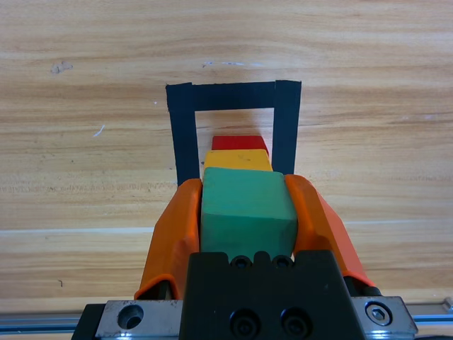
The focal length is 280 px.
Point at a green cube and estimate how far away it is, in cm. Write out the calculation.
Pixel: (249, 217)
Endpoints: (201, 212), (297, 219)
Size in pixels = √((297 - 201)² + (219 - 212)²) = 96 px
Physical size ≈ 3.8 cm
Distance = focal length · physical size / size in pixels = 280 · 3.8 / 96 = 11.1 cm
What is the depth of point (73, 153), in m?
0.23
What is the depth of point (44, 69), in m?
0.21
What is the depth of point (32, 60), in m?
0.20
